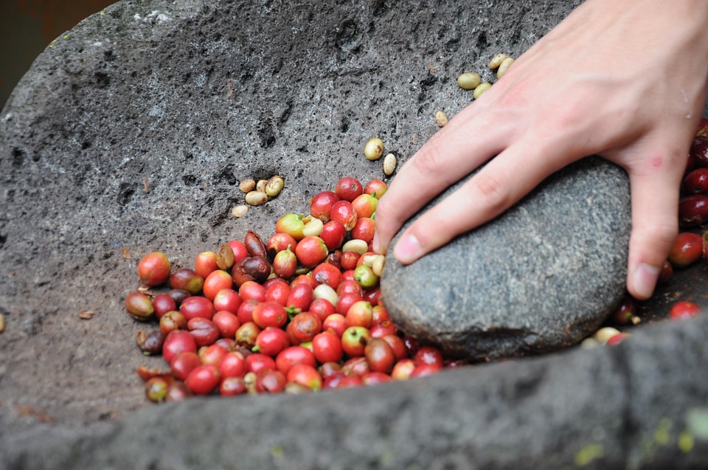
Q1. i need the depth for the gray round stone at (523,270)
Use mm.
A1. 417

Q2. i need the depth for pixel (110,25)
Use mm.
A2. 513

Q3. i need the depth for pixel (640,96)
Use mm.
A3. 422

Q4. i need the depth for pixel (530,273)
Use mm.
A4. 417

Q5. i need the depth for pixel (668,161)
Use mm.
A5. 427

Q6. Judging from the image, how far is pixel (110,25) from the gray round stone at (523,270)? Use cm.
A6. 27

